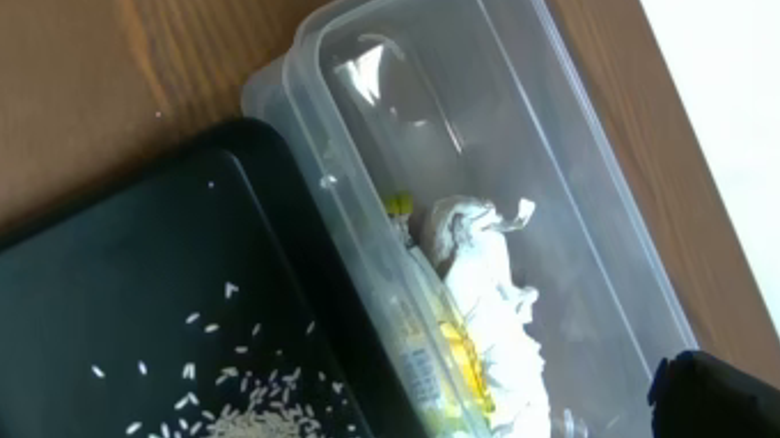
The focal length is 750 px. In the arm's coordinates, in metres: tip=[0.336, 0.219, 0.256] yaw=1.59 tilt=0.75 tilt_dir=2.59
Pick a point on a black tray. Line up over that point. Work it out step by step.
Black tray: pixel (72, 299)
Going straight down, the gripper lands at: (19, 288)
Offset right in the image ≈ 0.023 m
Offset up in the image ≈ -0.004 m
Image right, in the arm's axes = (cos(yaw), sin(yaw)) = (cos(1.59), sin(1.59)) = (-0.019, 1.000)
Image up, in the arm's axes = (-sin(yaw), cos(yaw)) = (-1.000, -0.019)
Move = offset right * image right + offset up * image up = 0.023 * (-0.019, 1.000) + (-0.004) * (-1.000, -0.019) = (0.004, 0.023) m
New position = tip + move = (0.336, 0.219) + (0.004, 0.023) = (0.340, 0.242) m
Distance to move = sqrt(0.004^2 + 0.023^2) = 0.023 m
Lined up already (within 0.02 m)? 0.023 >= 0.02, so no
